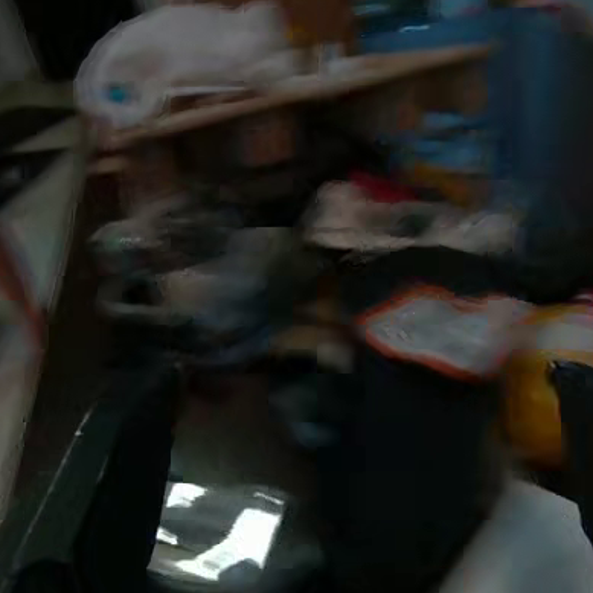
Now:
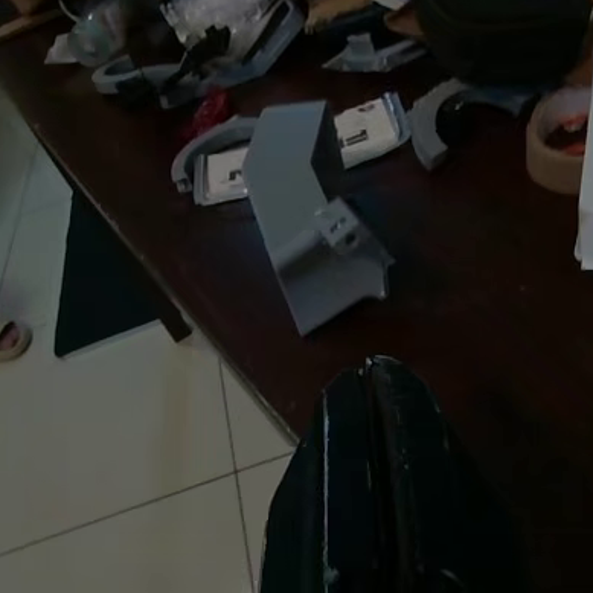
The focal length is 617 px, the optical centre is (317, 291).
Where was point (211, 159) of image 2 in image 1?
hidden
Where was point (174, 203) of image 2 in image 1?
hidden
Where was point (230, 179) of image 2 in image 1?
hidden
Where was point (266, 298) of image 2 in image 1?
out of view
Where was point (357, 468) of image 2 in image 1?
on the gripper
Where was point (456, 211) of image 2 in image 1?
out of view
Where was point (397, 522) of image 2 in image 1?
on the gripper
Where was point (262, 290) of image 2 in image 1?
out of view
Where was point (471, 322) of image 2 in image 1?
out of view
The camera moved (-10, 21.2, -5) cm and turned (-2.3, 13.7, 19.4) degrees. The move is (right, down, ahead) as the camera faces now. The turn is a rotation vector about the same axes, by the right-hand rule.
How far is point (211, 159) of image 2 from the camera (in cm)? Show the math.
In image 1: hidden, so can't triangulate
Depth by eye ≈ 33.3 cm
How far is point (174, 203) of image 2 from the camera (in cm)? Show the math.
In image 1: hidden, so can't triangulate
Depth by eye ≈ 31.7 cm
